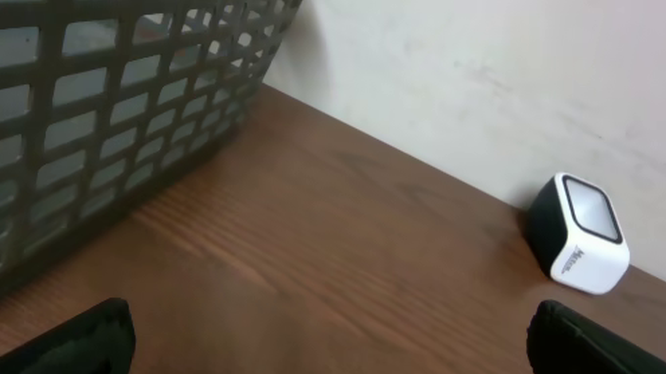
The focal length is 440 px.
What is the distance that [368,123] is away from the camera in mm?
629

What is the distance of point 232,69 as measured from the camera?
0.311m

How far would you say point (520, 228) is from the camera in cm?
58.5

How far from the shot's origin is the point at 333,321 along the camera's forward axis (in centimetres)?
32.9

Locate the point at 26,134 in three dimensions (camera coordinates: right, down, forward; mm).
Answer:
(-118, -20, 165)

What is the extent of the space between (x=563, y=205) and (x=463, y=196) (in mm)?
125

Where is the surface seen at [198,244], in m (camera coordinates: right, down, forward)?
(-0.103, 0.044, 0.334)

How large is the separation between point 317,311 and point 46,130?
8.73 inches

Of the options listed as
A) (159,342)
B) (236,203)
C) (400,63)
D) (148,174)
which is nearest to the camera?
(159,342)

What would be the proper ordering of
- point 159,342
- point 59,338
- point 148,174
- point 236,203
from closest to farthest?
point 59,338, point 159,342, point 148,174, point 236,203

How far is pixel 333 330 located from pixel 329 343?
0.013 metres

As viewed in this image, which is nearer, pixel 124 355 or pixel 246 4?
pixel 124 355

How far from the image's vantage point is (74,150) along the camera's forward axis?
0.197m

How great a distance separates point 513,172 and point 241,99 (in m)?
0.418

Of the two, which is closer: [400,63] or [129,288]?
[129,288]

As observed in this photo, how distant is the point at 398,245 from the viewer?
0.439 metres

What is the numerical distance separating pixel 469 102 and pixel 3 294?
1.748 feet

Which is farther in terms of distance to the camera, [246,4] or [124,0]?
[246,4]

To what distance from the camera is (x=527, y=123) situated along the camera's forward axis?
0.583 meters

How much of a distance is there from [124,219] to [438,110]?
42.9 cm

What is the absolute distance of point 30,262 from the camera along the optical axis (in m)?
0.246

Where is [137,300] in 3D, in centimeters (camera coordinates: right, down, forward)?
(-12.4, 7.2, 27.7)

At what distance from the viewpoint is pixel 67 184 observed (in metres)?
0.211
